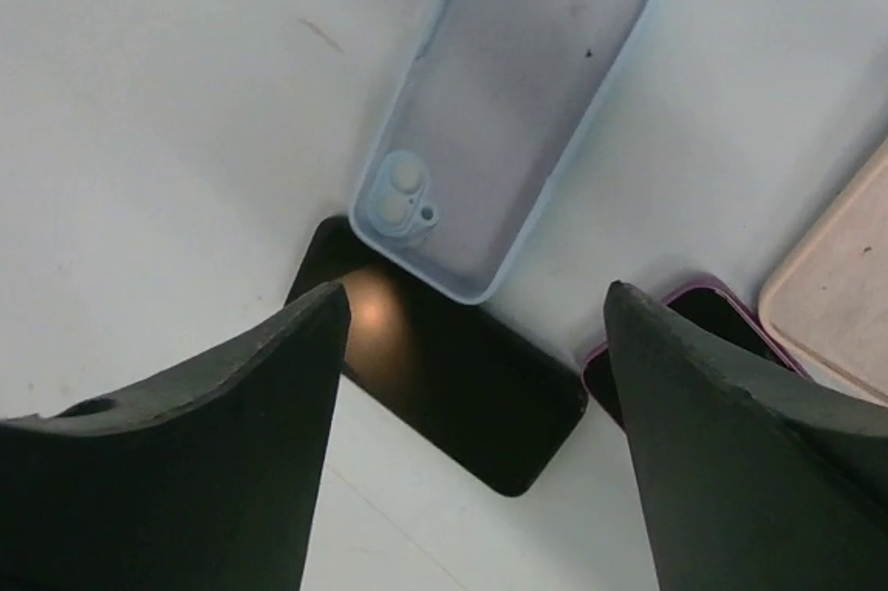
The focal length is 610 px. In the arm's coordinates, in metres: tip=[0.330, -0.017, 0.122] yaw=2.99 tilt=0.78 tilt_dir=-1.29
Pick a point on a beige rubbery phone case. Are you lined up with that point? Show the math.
Beige rubbery phone case: pixel (867, 299)
Where the gripper would land, going straight down: (581, 213)
Gap right in the image ≈ 0.108 m
Gap up in the image ≈ -0.026 m
Image right, in the arm's axes = (cos(yaw), sin(yaw)) = (cos(2.99), sin(2.99)) = (-0.989, 0.151)
Image up, in the arm's axes = (-sin(yaw), cos(yaw)) = (-0.151, -0.989)
Move = gap right × image right + gap up × image up = 0.108 × (-0.989, 0.151) + (-0.026) × (-0.151, -0.989) = (-0.103, 0.042) m
Target = tip + move = (0.330, -0.017) + (-0.103, 0.042) = (0.227, 0.025) m
Distance to move = √((-0.103)² + 0.042²) = 0.111 m
Lined up (within 0.02 m)? 0.111 ≥ 0.02, so no
